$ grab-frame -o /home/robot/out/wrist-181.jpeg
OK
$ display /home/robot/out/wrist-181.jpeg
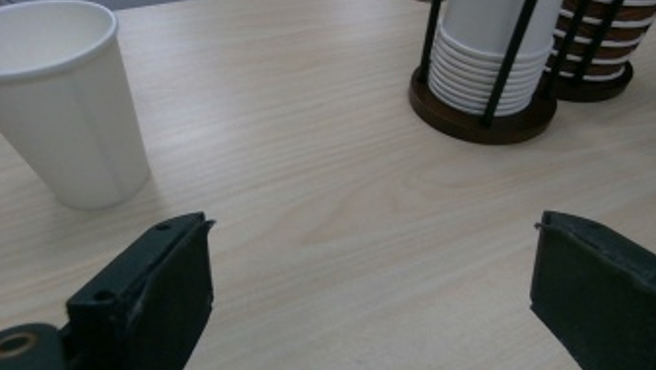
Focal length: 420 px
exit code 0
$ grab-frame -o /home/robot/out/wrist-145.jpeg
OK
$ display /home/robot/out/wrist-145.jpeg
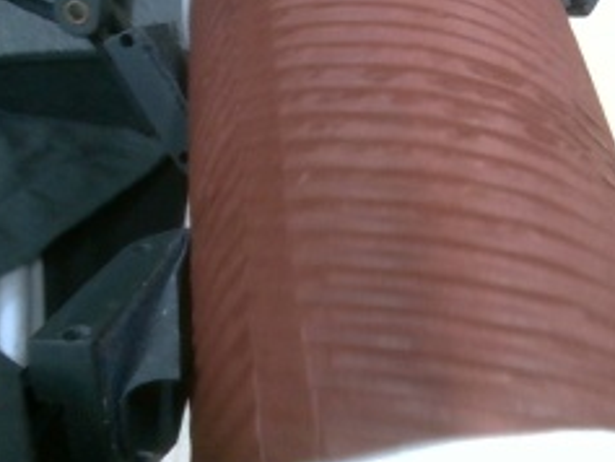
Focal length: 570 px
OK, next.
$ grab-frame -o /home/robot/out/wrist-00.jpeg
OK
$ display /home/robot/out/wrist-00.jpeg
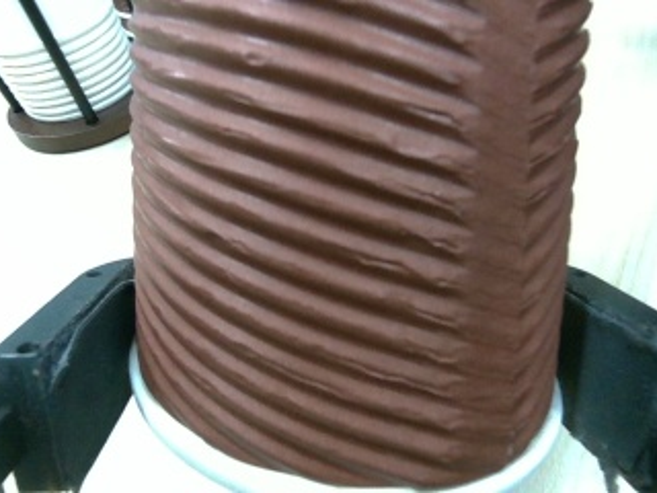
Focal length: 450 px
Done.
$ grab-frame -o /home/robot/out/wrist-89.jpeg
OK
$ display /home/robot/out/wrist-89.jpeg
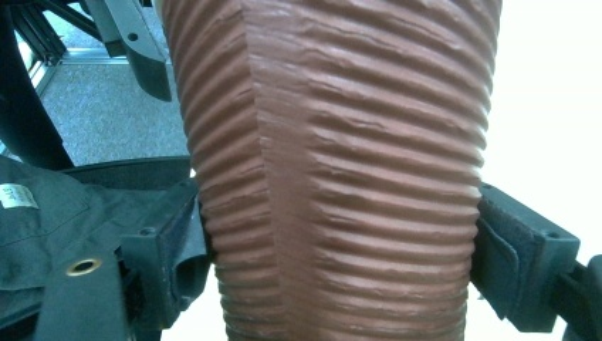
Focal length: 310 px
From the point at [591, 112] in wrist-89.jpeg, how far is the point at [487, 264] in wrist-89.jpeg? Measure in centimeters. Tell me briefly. 30.8 centimeters or so.
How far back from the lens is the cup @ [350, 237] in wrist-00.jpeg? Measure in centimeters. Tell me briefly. Around 5.3 centimeters.
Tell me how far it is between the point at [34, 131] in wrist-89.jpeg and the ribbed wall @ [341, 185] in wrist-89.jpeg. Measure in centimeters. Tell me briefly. About 48.6 centimeters, straight-line.
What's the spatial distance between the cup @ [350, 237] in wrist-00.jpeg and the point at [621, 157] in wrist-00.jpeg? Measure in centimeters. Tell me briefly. Best guess: 19.4 centimeters.
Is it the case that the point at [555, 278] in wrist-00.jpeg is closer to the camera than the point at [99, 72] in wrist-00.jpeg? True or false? True.
